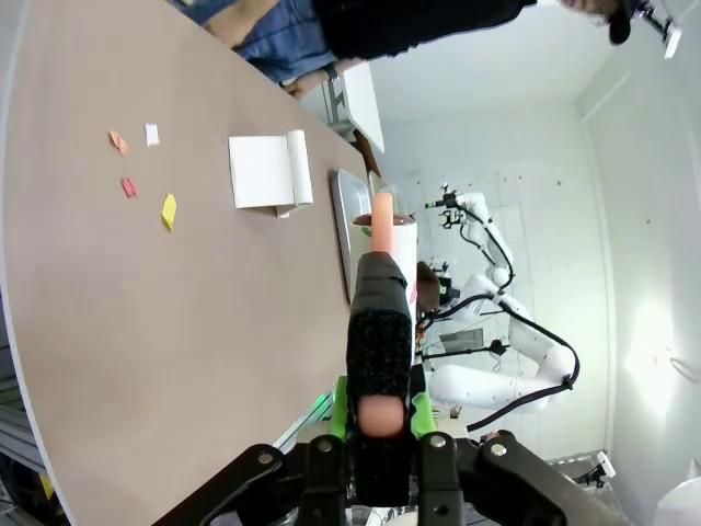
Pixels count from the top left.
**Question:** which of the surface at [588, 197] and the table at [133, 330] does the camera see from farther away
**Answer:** The surface at [588, 197]

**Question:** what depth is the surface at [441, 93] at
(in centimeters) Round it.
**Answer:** Approx. 338 centimeters

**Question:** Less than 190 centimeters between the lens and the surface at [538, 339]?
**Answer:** Yes

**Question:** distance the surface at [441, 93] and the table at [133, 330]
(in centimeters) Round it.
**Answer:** Approx. 364 centimeters

